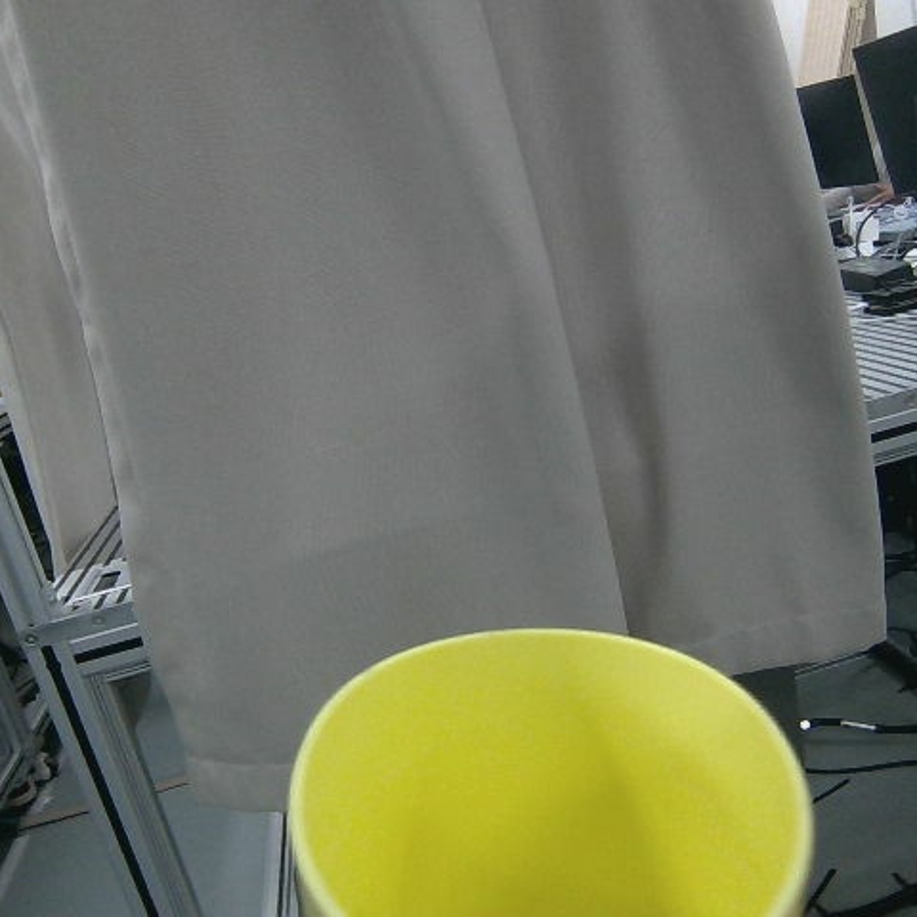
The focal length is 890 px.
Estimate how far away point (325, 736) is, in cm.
13.2
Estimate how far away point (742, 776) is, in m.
0.132
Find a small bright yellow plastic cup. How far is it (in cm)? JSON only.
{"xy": [505, 772], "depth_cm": 15.8}
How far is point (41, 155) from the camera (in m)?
0.702
